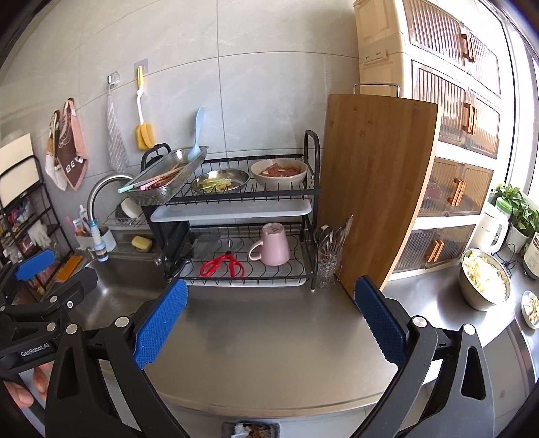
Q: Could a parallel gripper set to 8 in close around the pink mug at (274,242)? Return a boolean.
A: true
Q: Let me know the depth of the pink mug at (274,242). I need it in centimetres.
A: 56.0 cm
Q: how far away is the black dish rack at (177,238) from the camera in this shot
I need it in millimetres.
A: 607 mm
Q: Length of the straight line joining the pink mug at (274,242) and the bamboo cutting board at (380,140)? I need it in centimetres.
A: 37.0 cm
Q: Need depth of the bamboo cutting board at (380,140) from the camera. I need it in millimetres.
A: 352 mm
